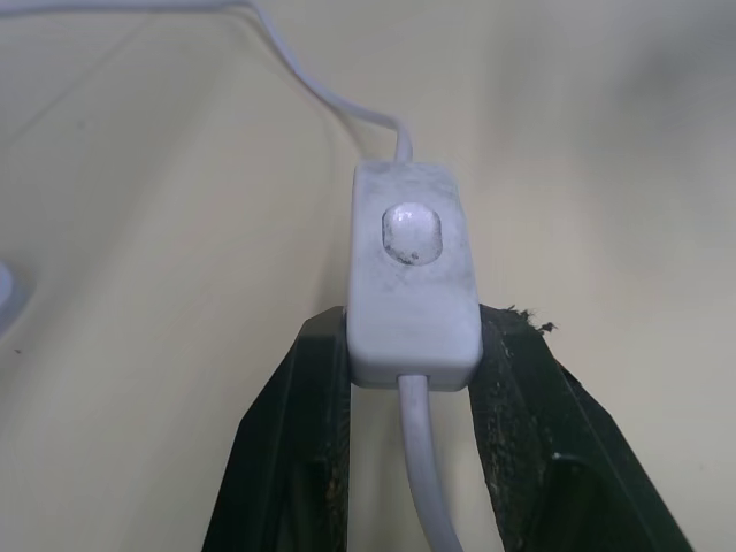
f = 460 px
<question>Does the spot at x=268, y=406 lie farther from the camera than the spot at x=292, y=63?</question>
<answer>No.</answer>
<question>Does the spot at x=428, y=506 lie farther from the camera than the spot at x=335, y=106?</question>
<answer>No.</answer>
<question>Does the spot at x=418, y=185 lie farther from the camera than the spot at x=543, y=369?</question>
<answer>Yes.</answer>
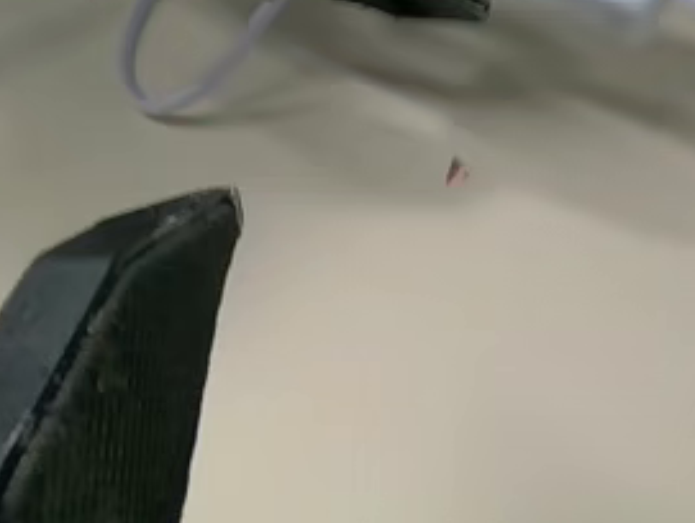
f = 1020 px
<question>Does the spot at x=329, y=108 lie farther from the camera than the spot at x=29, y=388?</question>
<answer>Yes.</answer>
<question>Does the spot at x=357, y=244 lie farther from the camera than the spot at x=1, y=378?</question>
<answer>Yes.</answer>
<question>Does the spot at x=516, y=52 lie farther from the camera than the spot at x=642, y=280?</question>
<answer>Yes.</answer>
